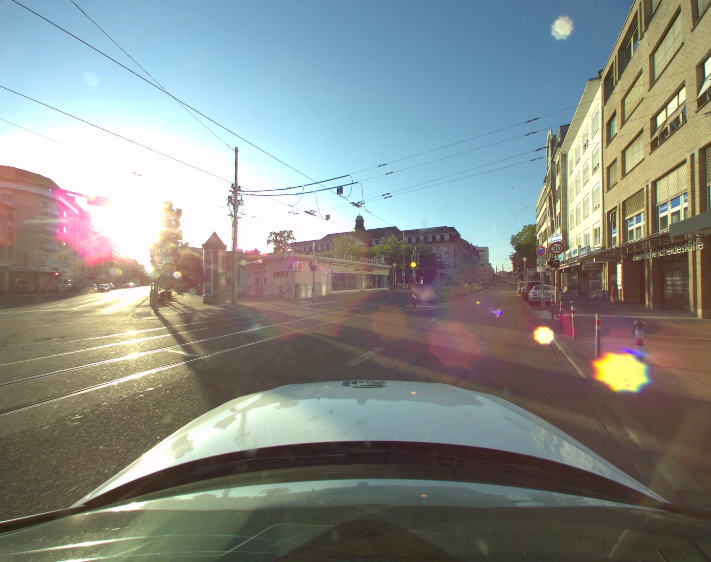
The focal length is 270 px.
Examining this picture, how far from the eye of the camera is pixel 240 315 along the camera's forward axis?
11334 millimetres

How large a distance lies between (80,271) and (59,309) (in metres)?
67.7

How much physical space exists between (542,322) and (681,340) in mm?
3639

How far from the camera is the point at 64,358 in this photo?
16.5 ft

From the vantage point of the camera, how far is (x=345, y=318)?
1023 cm

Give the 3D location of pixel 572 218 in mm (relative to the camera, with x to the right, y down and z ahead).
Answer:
(23806, -6806, 29900)

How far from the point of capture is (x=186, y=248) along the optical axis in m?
23.2

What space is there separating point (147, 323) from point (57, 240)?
63.7 m

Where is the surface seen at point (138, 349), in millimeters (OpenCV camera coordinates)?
(-4755, 1482, 5698)

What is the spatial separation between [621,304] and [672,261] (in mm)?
2984

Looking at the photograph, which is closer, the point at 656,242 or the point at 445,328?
the point at 445,328

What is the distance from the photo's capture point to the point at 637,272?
16.2 metres

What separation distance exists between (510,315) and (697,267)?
669 cm

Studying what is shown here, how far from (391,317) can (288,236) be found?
37260 millimetres

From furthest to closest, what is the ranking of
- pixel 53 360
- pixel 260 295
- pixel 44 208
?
1. pixel 44 208
2. pixel 260 295
3. pixel 53 360

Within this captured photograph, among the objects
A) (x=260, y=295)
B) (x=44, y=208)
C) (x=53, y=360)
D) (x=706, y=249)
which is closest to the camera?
(x=53, y=360)

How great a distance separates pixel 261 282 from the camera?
30876 mm

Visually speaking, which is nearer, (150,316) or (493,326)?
(493,326)

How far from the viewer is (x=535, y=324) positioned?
355 inches

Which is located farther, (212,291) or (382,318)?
(212,291)

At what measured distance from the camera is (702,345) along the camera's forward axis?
5528mm

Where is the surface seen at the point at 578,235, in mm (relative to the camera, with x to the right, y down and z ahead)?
(22393, -4470, 27282)

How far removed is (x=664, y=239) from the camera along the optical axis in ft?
38.1
